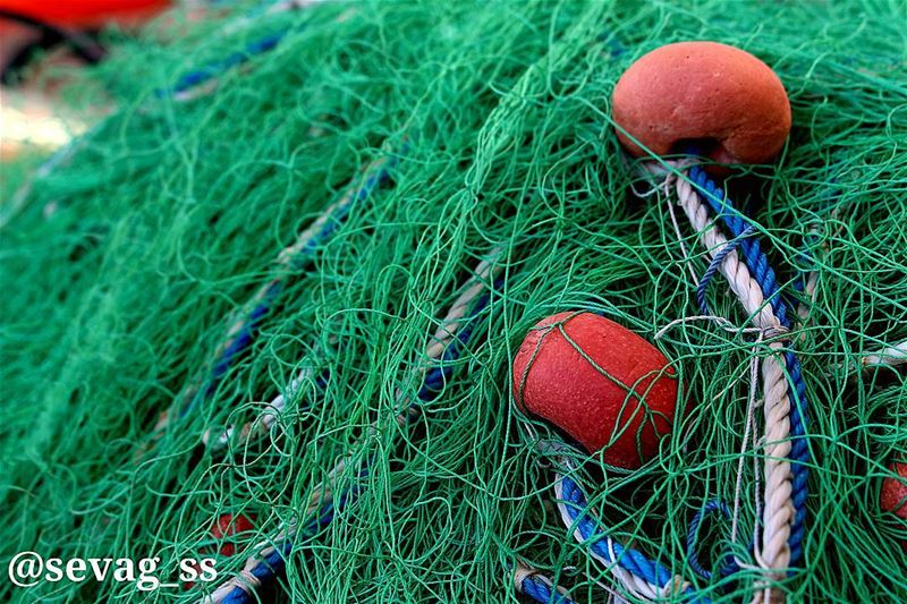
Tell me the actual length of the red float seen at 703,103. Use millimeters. Roughly 96mm.
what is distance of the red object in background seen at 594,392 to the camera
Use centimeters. Roughly 57.9cm.
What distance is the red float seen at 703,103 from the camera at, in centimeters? Roughly 62.9cm.
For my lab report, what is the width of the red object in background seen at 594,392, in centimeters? Roughly 6.0cm.
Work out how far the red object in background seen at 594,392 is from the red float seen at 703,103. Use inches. Roughly 6.8in.
